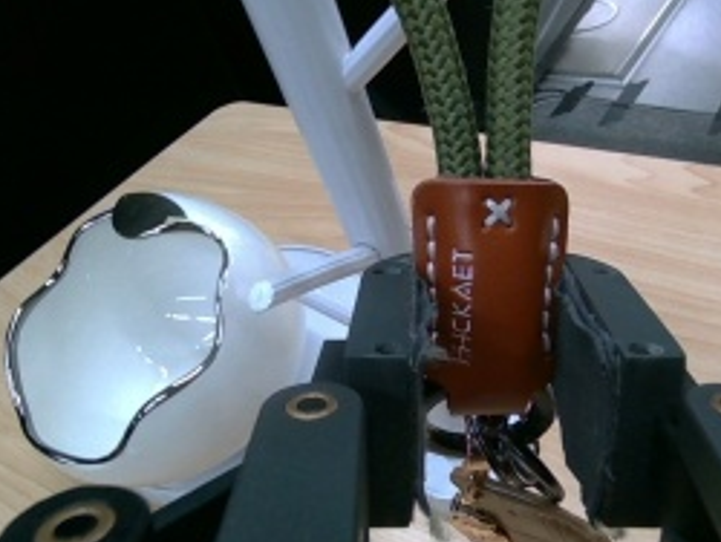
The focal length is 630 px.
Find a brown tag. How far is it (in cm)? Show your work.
Position in the image: (485, 223)
Endpoints: (490, 180), (490, 413)
Span in pixels = 413 − 180 = 233 px
Real span ≈ 3.6 cm
Distance = focal length × real span ÷ span in pixels = 630 × 3.6 ÷ 233 = 9.7 cm
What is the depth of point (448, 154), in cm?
9.6
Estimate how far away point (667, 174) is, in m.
0.388
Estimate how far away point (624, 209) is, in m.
0.376
